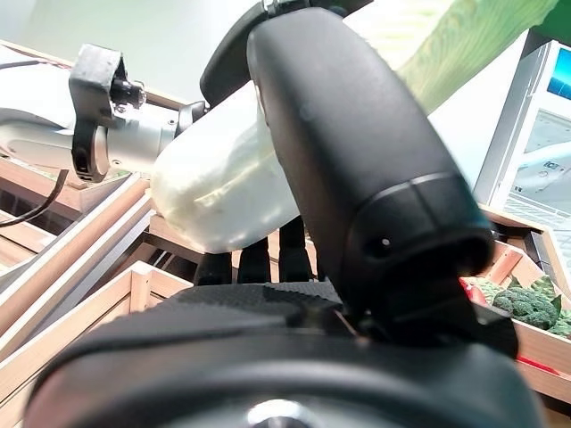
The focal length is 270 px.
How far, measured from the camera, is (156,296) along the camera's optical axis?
589 millimetres

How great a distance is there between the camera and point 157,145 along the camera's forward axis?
0.191 m

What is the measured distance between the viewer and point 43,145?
17.7 centimetres

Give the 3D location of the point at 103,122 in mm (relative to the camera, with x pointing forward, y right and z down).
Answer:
(177, -116, -56)

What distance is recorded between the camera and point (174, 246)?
0.584m

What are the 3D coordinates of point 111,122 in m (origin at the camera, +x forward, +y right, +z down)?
(0.177, -0.111, -0.056)

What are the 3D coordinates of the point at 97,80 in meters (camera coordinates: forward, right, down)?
(0.164, -0.112, -0.078)

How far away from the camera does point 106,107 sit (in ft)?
0.558

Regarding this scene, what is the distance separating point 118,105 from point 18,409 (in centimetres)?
49.9

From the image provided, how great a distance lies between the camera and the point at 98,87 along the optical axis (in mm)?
164

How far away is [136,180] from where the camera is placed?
1.990 ft

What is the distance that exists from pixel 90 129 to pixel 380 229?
199 mm

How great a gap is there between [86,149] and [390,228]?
20.1cm

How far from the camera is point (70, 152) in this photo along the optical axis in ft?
0.596

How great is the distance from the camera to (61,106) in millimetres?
174

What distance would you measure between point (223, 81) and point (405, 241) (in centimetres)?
19.5
